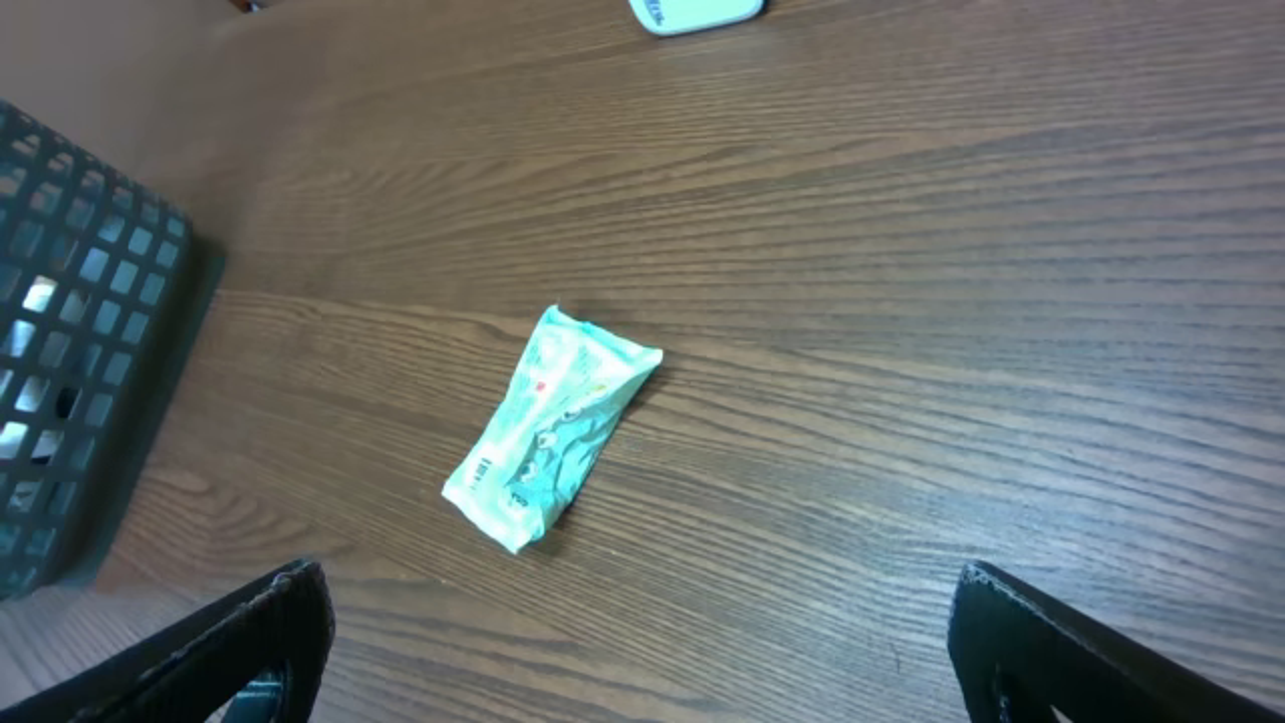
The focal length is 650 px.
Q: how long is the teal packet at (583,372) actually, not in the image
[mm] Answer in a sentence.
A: The longest measurement of the teal packet at (583,372) is around 121 mm.
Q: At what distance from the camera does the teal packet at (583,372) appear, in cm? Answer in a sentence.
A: The teal packet at (583,372) lies at roughly 33.3 cm from the camera.
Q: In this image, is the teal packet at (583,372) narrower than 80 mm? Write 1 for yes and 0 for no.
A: 1
